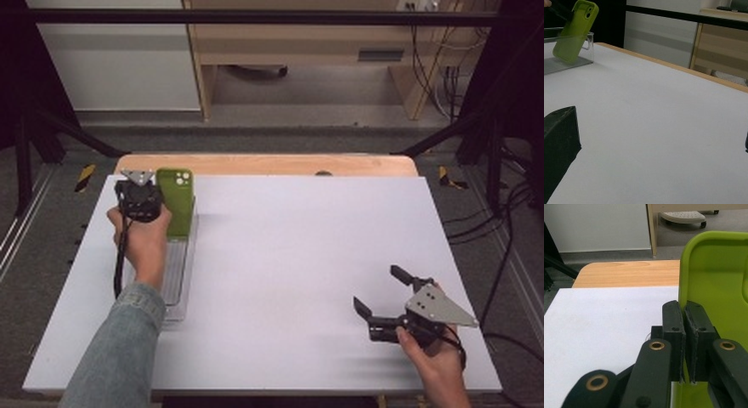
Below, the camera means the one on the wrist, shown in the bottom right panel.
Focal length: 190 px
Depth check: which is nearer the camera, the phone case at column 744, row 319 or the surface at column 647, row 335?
Should be the phone case at column 744, row 319.
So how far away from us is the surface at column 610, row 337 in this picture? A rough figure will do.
About 226 mm.
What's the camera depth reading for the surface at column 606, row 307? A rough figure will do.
That's 257 mm.
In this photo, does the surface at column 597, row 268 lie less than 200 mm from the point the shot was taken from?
no
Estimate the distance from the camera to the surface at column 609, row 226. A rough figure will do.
1272 mm.
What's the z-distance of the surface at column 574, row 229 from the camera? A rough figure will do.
Close to 1310 mm.
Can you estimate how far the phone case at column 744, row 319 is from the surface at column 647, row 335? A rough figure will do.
roughly 137 mm
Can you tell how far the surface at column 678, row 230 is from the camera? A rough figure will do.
The camera is 1672 mm from the surface at column 678, row 230.
